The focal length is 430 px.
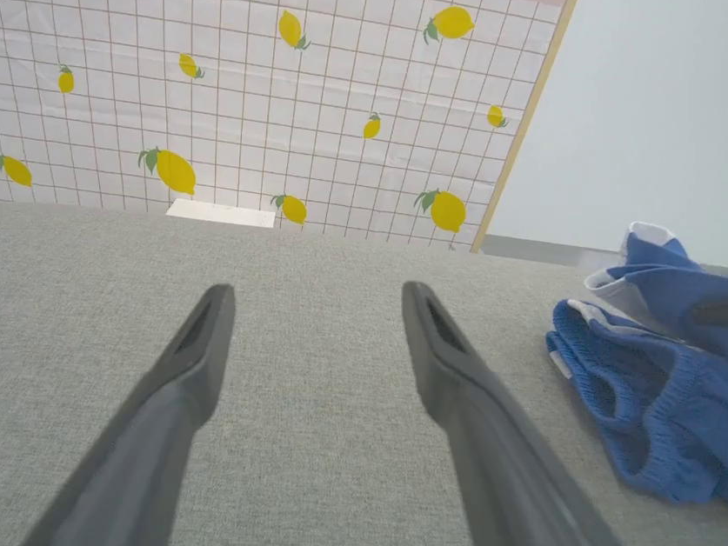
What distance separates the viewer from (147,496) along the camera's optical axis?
0.195ft

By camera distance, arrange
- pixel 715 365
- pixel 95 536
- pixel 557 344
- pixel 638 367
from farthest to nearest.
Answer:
pixel 557 344, pixel 638 367, pixel 715 365, pixel 95 536

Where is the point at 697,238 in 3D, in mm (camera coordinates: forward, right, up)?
(1274, 914, 96)

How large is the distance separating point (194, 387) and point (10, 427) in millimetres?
178

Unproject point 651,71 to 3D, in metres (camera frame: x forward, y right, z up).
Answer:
(1.004, 0.635, 0.448)

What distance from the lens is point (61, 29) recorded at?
0.67 meters

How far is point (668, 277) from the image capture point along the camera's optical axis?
0.24 metres

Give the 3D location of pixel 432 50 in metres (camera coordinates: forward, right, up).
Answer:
(0.781, 0.123, 0.405)

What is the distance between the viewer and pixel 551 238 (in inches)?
48.40

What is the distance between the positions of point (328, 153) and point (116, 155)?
1.448 ft

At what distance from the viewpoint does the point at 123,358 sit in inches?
8.89

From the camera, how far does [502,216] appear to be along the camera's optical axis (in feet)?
3.83

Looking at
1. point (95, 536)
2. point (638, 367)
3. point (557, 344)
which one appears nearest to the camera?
point (95, 536)

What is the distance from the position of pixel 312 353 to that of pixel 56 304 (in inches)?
6.75

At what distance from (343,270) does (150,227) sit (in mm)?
181

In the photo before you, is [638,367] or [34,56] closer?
[638,367]

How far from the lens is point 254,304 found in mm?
292

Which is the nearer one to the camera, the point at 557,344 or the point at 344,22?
the point at 557,344

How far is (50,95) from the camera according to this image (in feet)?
2.38

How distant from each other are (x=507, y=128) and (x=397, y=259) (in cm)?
59.7

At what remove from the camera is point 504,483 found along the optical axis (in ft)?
0.22

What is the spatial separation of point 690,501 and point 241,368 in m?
0.25

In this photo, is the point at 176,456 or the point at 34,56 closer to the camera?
the point at 176,456
